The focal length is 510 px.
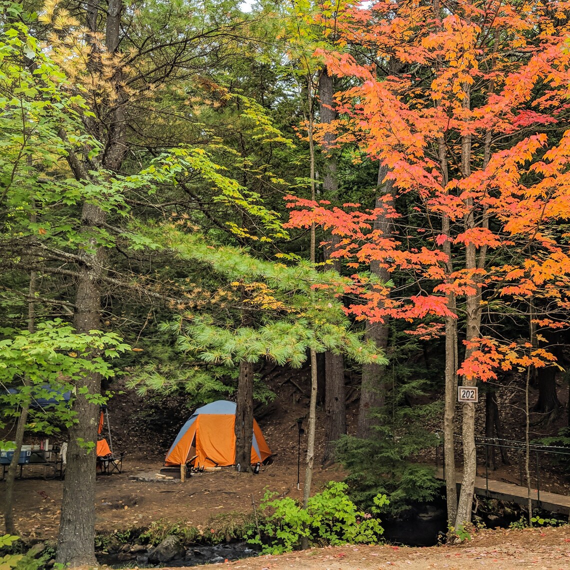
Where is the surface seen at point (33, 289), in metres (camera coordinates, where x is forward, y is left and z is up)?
(8.70, 4.28, -0.07)

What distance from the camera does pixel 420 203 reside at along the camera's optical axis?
1108 centimetres

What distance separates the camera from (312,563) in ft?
19.1

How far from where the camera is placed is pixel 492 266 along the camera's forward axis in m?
10.1

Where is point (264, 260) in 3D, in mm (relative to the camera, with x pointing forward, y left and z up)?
(8875, 360, 430)

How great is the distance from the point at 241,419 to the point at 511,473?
617 centimetres

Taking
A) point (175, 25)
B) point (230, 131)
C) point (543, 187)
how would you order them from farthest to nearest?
point (230, 131) → point (175, 25) → point (543, 187)

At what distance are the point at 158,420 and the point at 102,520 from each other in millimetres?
9299

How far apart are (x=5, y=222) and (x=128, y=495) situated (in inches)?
239

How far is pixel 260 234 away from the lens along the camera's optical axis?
11.2 m

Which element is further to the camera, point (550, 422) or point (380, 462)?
point (550, 422)

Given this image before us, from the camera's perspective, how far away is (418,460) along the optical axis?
12.0 m

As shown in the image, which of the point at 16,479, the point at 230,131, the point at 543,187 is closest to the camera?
the point at 543,187

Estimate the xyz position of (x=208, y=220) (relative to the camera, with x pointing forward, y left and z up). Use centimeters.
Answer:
(1146, 172, 144)

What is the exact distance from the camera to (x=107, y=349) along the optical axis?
548 cm

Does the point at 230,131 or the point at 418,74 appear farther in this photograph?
the point at 418,74

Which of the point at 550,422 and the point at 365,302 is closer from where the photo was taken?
the point at 365,302

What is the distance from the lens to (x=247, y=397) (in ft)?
40.0

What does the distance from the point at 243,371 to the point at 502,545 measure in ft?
23.0

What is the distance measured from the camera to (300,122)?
393 inches

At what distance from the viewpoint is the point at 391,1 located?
10.3 metres

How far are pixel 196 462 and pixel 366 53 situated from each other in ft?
35.9

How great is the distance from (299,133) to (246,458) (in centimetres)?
749
